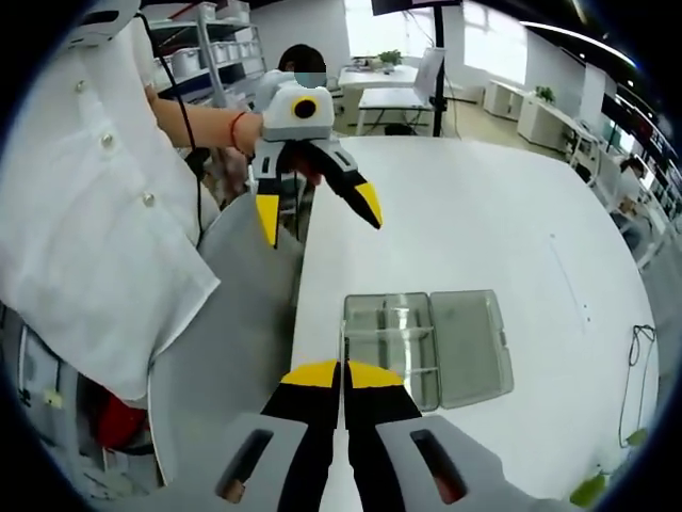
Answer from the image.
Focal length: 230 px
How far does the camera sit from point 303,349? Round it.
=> Estimated at 0.31 m.
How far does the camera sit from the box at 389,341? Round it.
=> Estimated at 0.30 m.
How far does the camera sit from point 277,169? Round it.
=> Estimated at 0.21 m.
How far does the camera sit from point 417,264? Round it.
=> Estimated at 0.37 m.
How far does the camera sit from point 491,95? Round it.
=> Estimated at 2.61 m.
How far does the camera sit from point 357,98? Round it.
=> Estimated at 2.50 m.
